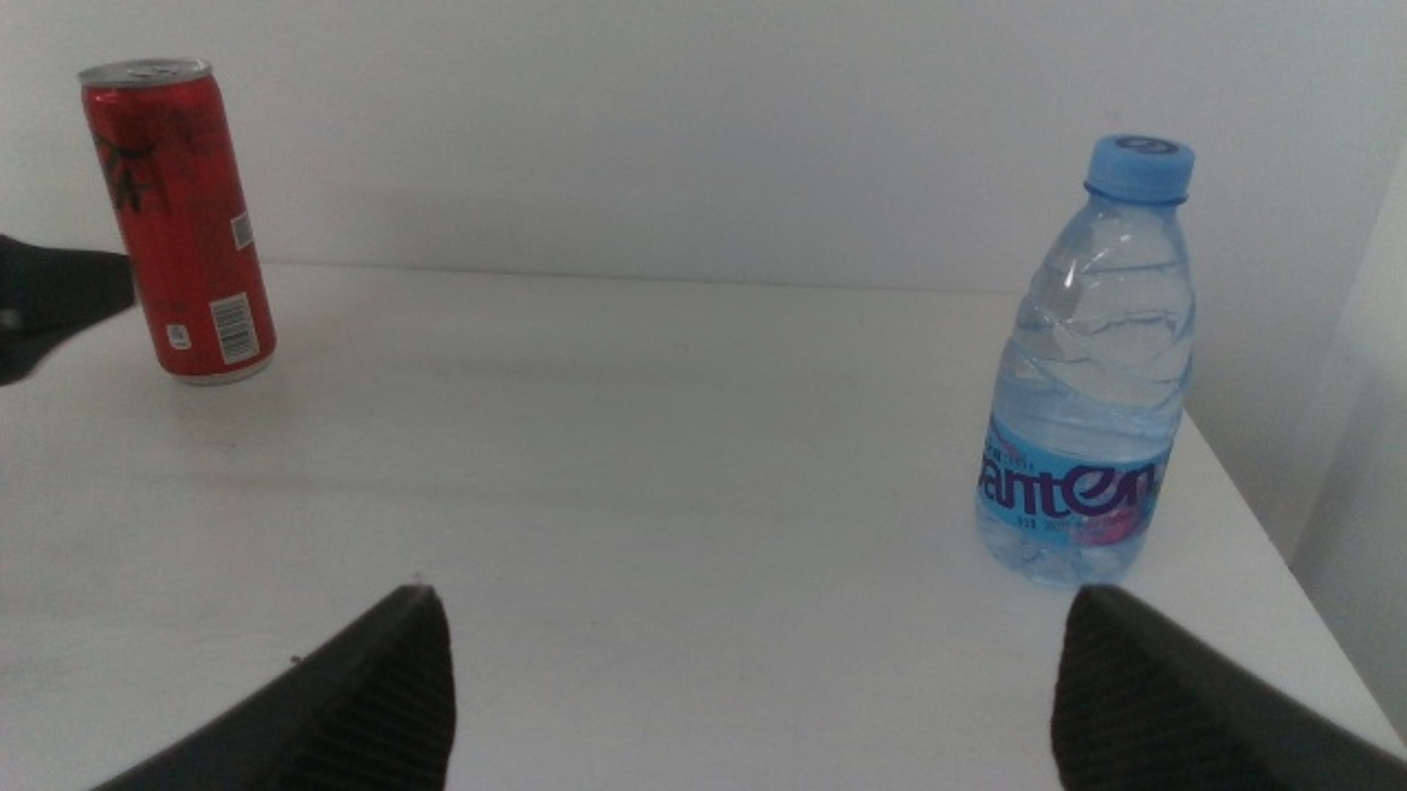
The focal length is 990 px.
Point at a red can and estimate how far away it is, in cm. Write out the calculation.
Location: (154, 108)
Opposite edges: (143, 61), (216, 382)
Size in pixels = √((216 - 143)² + (382 - 61)²) = 329 px
True size ≈ 15.5 cm
Depth = focal length × true size / size in pixels = 990 × 15.5 / 329 = 46.6 cm
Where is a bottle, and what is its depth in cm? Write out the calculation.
Location: (1095, 359)
Opposite edges: (1051, 582), (1141, 136)
Size in pixels = √((1141 - 1051)² + (582 - 136)²) = 455 px
True size ≈ 16.5 cm
Depth = focal length × true size / size in pixels = 990 × 16.5 / 455 = 35.9 cm
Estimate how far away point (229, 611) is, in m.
0.358
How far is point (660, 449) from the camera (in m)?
0.461
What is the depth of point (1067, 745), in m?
0.116
